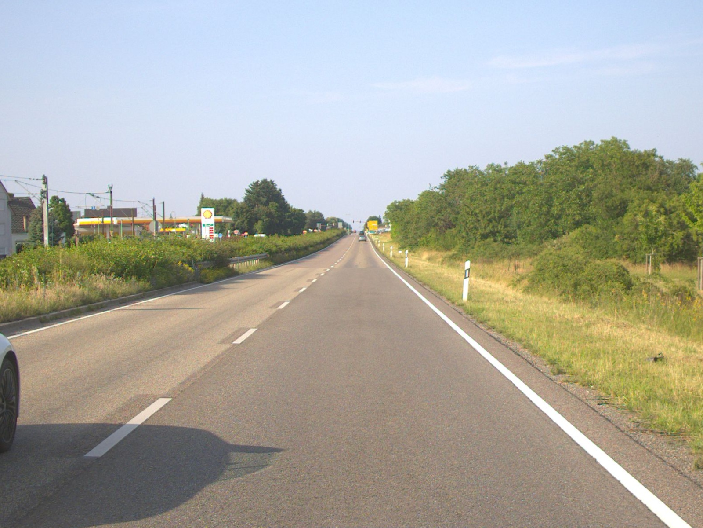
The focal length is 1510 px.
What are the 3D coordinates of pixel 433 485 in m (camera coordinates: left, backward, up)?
(-0.52, -9.58, -1.40)

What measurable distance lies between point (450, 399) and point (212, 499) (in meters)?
5.93

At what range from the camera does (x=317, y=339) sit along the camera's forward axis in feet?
78.7

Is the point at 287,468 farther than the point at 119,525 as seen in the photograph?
Yes

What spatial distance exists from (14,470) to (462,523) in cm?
339

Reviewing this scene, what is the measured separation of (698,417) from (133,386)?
5.97 metres

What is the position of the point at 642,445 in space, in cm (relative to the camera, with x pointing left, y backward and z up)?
(-225, -1164, -139)

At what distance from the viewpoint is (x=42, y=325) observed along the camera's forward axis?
26515 mm

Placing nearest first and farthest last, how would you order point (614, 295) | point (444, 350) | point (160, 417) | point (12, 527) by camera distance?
point (12, 527) → point (160, 417) → point (444, 350) → point (614, 295)

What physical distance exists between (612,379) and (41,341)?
9.77m

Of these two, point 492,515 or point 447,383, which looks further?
point 447,383

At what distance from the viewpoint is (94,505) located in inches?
348

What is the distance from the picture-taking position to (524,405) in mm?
14304

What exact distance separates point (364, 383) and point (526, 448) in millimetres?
5253

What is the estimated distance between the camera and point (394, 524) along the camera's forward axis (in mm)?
8258

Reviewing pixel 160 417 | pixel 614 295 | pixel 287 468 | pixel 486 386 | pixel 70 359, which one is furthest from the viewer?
pixel 614 295

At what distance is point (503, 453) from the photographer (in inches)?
437

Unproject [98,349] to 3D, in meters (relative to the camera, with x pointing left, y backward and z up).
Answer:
(3.56, -21.26, -1.19)

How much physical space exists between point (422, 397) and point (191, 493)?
5900 millimetres

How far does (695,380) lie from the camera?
16.9 metres

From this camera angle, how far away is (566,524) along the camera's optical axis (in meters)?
8.25

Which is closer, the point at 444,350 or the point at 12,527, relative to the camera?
the point at 12,527

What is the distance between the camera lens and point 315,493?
9365 millimetres
